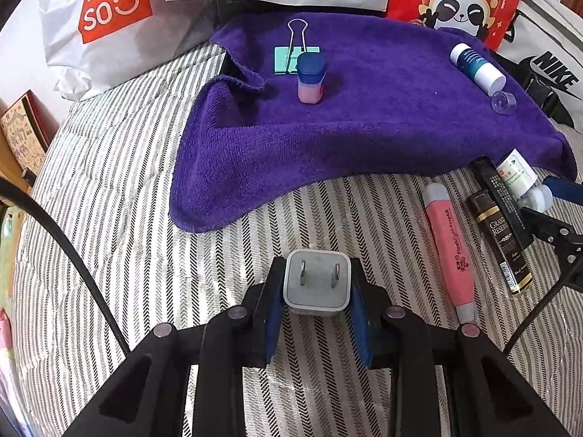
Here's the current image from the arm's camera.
Input: how wide the white charger is? (in meters) Number only.
Output: 0.027
Input: How far is the purple towel from me, looking through this camera? (in meters) Number only.
Output: 0.131
Input: Judging from the image, how far is the purple towel at [362, 131] from the white charger at [316, 282]? (in meters) Number only.
Output: 0.082
Input: quick check: the striped bed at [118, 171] or the white charger closer to cam?
Output: white charger
Input: The blue-and-white bottle vs the small blue-capped pink container, which is nearer the lens?
Output: small blue-capped pink container
